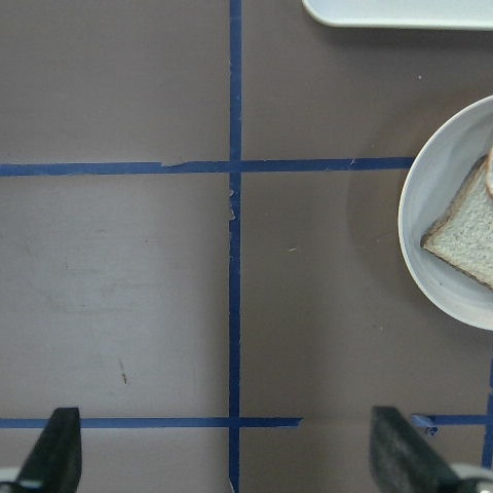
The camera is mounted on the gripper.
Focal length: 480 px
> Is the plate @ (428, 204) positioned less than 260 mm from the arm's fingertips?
no
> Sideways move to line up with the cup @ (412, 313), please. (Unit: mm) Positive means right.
not in the image
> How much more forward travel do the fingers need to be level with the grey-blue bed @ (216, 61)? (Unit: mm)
not in view
